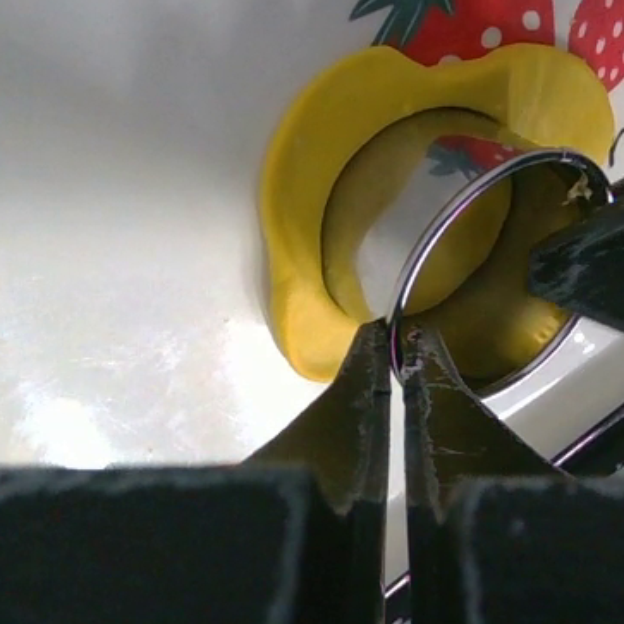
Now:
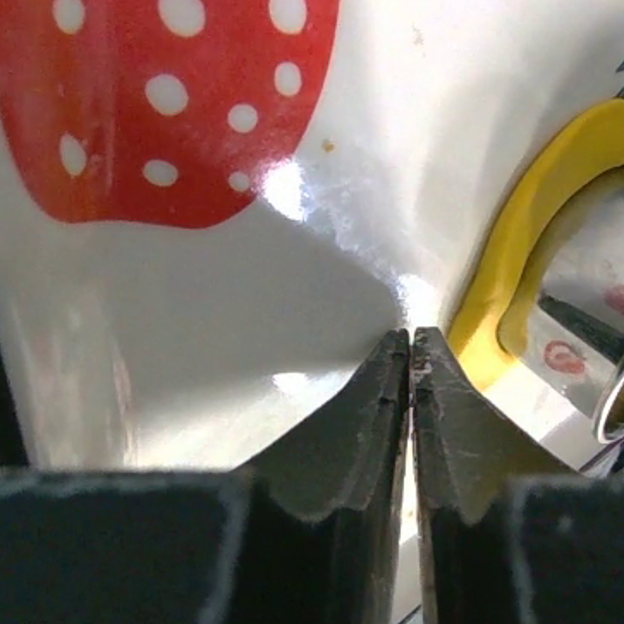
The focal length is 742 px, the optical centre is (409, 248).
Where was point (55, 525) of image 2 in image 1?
on the gripper
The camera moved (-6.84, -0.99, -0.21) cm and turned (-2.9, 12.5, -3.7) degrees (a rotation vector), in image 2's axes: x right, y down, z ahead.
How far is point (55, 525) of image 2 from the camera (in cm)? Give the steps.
Match in image 1: it moves with the camera, so can't triangulate
Depth by eye ≈ 3.3 cm
